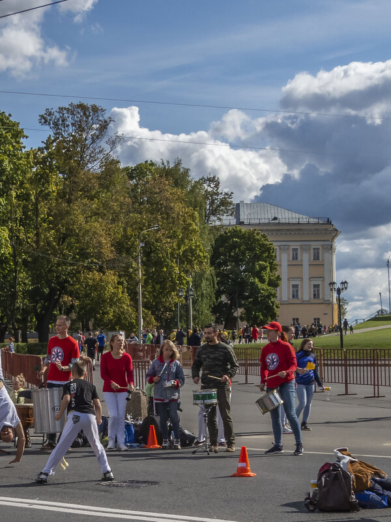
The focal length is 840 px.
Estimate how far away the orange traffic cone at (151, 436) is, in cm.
1343.8
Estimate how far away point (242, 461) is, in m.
9.96
